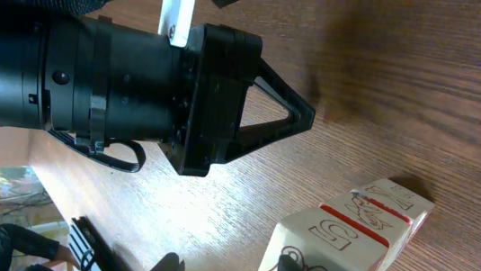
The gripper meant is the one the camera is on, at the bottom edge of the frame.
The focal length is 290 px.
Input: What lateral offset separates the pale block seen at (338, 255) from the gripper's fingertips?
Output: right by 35 millimetres
